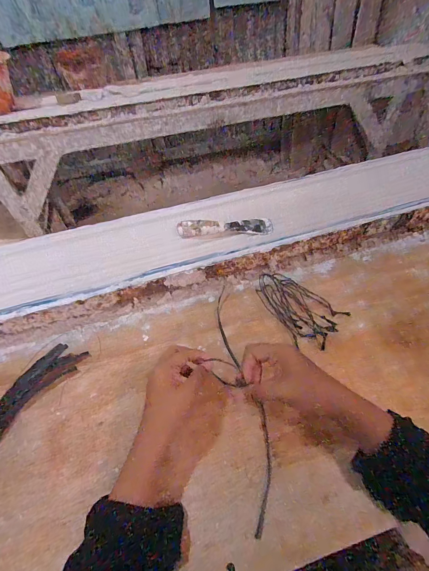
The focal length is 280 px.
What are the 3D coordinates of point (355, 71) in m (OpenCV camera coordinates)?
(0.650, -0.990, 1.312)

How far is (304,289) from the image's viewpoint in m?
0.513

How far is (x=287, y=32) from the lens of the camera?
6.010ft

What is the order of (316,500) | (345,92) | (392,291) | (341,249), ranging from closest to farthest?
(316,500) < (392,291) < (341,249) < (345,92)

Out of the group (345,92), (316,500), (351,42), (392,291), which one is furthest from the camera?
(351,42)

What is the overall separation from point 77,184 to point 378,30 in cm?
224.2

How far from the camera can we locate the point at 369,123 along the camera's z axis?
1564 millimetres

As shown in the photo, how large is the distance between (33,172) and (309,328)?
1268 millimetres

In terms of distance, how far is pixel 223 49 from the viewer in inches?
73.32

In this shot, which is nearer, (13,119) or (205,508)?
(205,508)

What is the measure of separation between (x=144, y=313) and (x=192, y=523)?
0.303 metres

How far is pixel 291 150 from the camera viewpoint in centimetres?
227.8

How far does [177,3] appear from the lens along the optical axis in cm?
163.3

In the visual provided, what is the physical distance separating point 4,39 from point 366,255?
81.56 inches

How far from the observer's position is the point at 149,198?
2302 millimetres

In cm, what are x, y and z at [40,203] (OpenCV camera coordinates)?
(-78.1, -36.9, 127.6)

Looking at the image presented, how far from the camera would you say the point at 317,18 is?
174.2 centimetres

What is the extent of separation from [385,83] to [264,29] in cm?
97.6

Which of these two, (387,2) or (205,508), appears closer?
(205,508)

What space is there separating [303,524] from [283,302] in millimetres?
298

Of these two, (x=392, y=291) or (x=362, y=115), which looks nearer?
(x=392, y=291)

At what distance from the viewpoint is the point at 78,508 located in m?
0.329

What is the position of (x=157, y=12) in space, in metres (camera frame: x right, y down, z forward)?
(-0.327, -1.578, 1.638)
